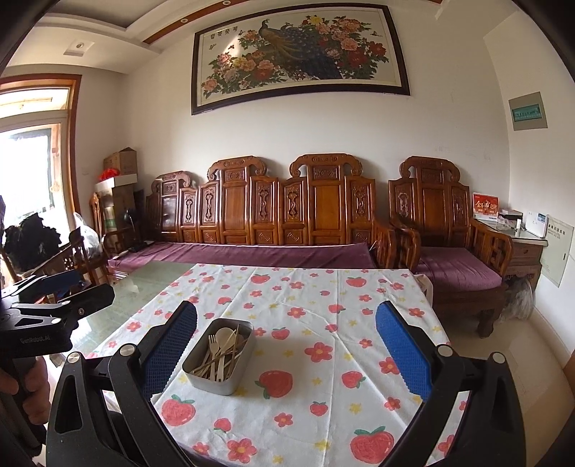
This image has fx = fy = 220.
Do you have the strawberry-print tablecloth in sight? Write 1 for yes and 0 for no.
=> 1
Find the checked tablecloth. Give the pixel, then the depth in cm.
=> not in the image
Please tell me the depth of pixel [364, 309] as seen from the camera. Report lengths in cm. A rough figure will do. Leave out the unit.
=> 64
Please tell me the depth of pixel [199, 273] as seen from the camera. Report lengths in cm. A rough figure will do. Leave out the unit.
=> 97
